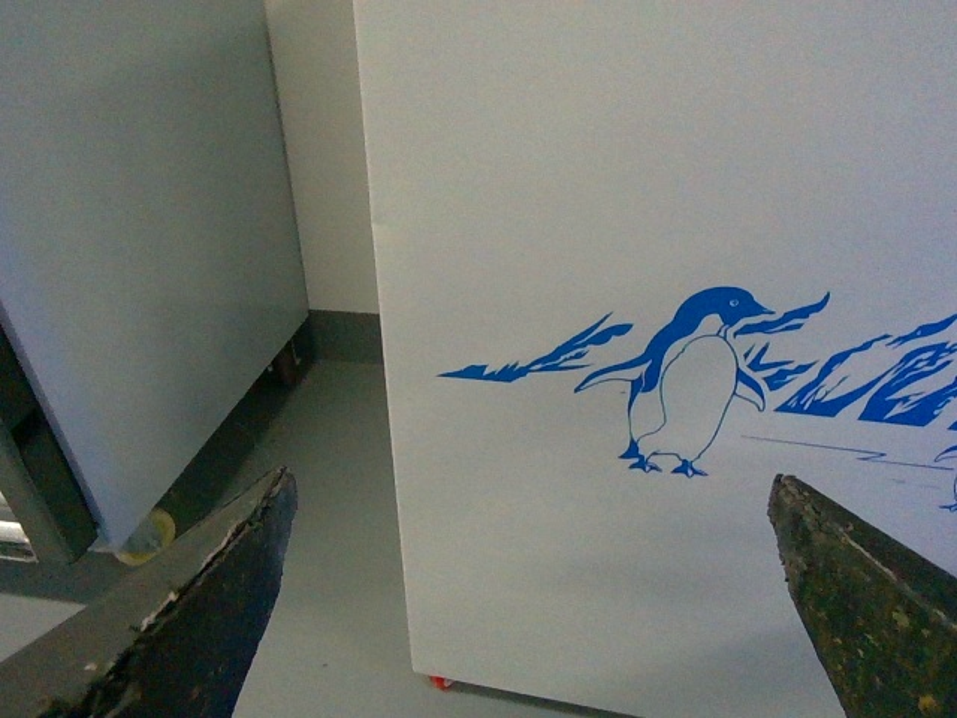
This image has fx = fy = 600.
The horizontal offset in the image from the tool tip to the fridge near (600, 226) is 5.6 centimeters right.
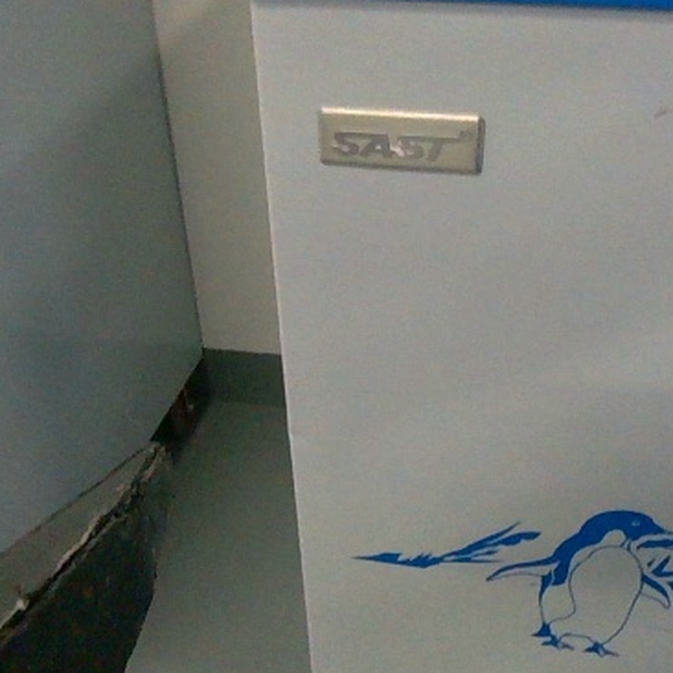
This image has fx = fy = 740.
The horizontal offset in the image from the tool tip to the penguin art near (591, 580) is 10.5 centimeters right.
